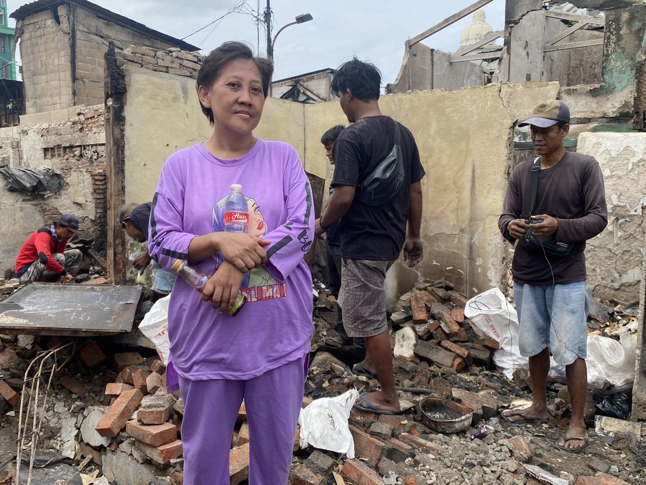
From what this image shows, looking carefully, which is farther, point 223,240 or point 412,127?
point 412,127

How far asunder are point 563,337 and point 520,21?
10.8 metres

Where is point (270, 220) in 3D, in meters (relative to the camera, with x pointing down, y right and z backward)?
(-0.08, -0.19, -1.65)

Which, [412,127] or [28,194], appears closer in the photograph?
[412,127]

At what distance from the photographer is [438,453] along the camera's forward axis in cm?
271

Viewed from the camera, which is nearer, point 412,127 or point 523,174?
point 523,174

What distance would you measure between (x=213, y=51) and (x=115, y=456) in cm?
247

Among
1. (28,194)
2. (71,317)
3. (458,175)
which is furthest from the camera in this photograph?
(28,194)

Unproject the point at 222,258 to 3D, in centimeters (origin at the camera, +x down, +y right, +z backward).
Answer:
(5, -34, -158)

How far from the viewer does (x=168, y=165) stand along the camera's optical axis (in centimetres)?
166

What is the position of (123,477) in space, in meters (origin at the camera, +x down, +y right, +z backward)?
(1.42, -1.20, -2.78)

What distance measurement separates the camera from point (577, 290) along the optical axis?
9.09 feet

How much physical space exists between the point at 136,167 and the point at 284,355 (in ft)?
15.5

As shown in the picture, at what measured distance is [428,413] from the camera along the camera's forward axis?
3.19 meters

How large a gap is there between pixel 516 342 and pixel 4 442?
422cm

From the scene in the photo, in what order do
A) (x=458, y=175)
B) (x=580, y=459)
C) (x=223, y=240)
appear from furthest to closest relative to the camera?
(x=458, y=175) → (x=580, y=459) → (x=223, y=240)

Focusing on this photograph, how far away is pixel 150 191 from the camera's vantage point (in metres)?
5.82

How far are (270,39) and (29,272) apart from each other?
36.8 ft

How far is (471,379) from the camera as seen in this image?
13.3ft

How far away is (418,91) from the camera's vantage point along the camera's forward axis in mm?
5602

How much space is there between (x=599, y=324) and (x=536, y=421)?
249cm

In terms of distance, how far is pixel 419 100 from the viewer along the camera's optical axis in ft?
18.2

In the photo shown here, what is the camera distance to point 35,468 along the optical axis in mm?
3017
